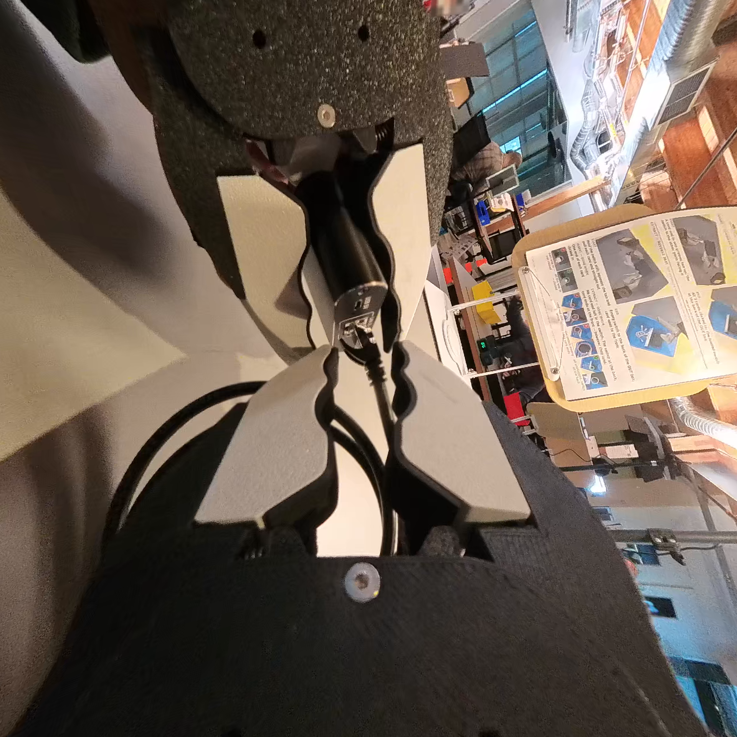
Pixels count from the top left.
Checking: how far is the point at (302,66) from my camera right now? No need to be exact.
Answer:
roughly 9 centimeters
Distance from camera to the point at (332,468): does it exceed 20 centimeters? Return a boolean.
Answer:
false
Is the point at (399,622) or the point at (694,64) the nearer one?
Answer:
the point at (399,622)
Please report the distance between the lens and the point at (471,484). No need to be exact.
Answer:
roughly 7 centimeters
